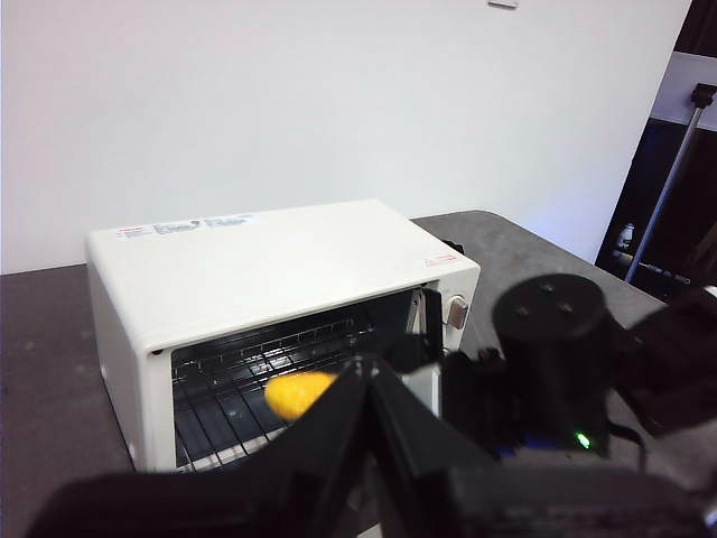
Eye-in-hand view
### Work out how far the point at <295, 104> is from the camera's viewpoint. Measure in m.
0.857m

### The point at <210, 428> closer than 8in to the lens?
No

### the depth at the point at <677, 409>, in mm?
293mm

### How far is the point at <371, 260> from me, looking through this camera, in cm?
52.9cm

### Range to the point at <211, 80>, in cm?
76.9cm

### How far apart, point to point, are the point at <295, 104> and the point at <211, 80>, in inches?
5.7in

